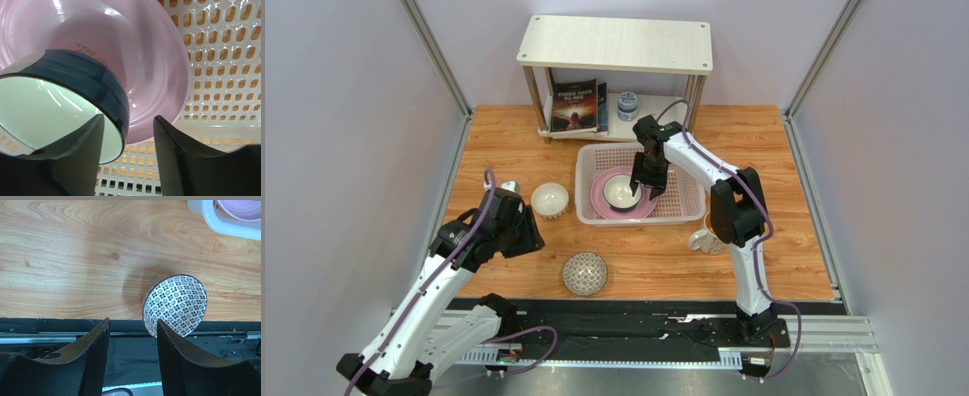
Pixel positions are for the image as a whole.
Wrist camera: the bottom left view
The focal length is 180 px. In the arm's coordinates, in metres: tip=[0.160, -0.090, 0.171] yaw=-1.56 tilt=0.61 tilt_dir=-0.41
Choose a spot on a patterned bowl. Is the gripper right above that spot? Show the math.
Patterned bowl: at (176, 304)
Where the gripper would land: (107, 280)
Gap right in the image ≈ 0.108 m
Gap up in the image ≈ -0.034 m
Image right, in the arm's axes = (cos(yaw), sin(yaw)) = (cos(-1.56), sin(-1.56)) = (0.011, -1.000)
Image up, in the arm's axes = (-sin(yaw), cos(yaw)) = (1.000, 0.011)
Move = gap right × image right + gap up × image up = 0.108 × (0.011, -1.000) + (-0.034) × (1.000, 0.011) = (-0.033, -0.108) m
New position = tip + move = (0.160, -0.090) + (-0.033, -0.108) = (0.127, -0.198) m
Distance to move = √((-0.033)² + (-0.108)²) = 0.113 m
Lined up (within 0.02 m)? 0.113 ≥ 0.02, so no
